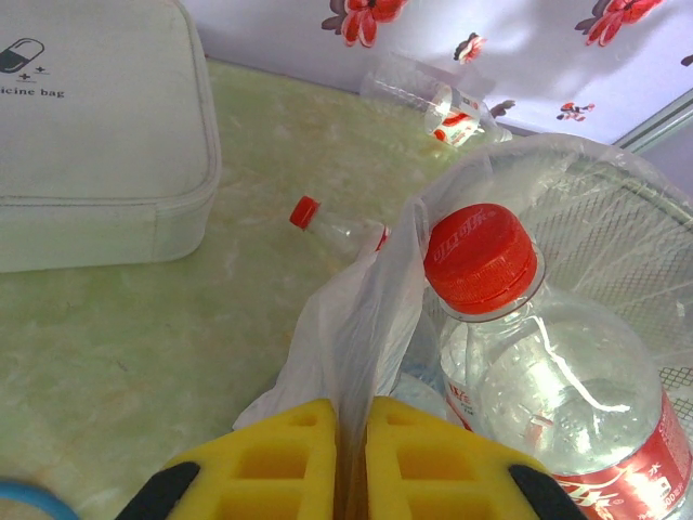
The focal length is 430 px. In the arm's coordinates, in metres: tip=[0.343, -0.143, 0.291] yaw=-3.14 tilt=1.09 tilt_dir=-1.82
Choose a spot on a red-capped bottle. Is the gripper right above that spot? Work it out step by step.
Red-capped bottle: at (521, 368)
Where the gripper would land: (351, 392)
Offset right in the image ≈ 0.063 m
Offset up in the image ≈ 0.015 m
Image right, in the arm's axes = (cos(yaw), sin(yaw)) = (cos(-3.14), sin(-3.14)) = (-1.000, -0.002)
Image up, in the arm's axes = (-sin(yaw), cos(yaw)) = (0.002, -1.000)
Move = offset right × image right + offset up × image up = 0.063 × (-1.000, -0.002) + 0.015 × (0.002, -1.000) = (-0.063, -0.015) m
New position = tip + move = (0.343, -0.143) + (-0.063, -0.015) = (0.280, -0.158) m
Distance to move = √((-0.063)² + (-0.015)²) = 0.065 m
Lined up (within 0.02 m)? 0.065 ≥ 0.02, so no
